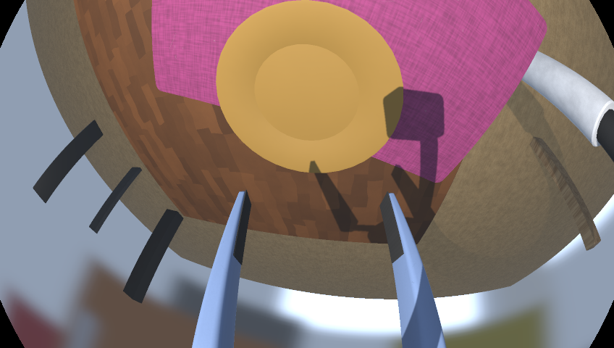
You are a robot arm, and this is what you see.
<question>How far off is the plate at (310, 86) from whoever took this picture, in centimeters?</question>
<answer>~19.3 centimeters.</answer>
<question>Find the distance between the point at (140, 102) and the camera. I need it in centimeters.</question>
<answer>~24.8 centimeters.</answer>
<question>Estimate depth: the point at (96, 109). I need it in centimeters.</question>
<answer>~134.2 centimeters.</answer>
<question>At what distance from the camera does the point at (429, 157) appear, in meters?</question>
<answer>~0.224 meters.</answer>
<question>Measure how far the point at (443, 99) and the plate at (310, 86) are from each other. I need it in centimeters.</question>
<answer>~13.9 centimeters.</answer>
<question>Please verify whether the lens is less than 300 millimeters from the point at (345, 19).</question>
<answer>Yes.</answer>
